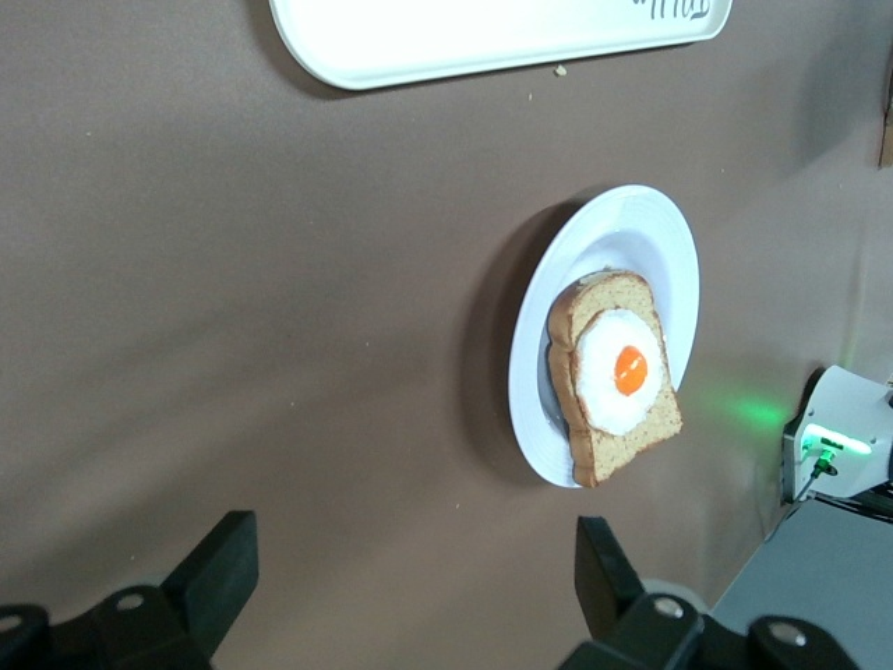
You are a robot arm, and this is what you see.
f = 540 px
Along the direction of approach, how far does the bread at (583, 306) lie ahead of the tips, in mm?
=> To be level with the bread at (583, 306), the gripper must still advance 212mm.
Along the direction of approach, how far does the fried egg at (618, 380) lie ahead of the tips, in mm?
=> To be level with the fried egg at (618, 380), the gripper must still advance 214mm.
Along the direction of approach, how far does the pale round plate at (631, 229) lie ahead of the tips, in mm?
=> To be level with the pale round plate at (631, 229), the gripper must still advance 223mm.
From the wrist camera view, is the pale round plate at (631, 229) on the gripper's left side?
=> No
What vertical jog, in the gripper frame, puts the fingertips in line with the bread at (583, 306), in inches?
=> The TCP, moving up or down in the gripper's own frame to center on the bread at (583, 306), needs to go 2.7in up.
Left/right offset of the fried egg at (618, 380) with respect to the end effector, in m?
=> The TCP must translate sideways to align with the fried egg at (618, 380), by 0.127m to the right.
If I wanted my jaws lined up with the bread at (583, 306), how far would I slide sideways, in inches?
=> Seen from the wrist camera, the bread at (583, 306) is offset from the fingertips by 4.0in to the right.
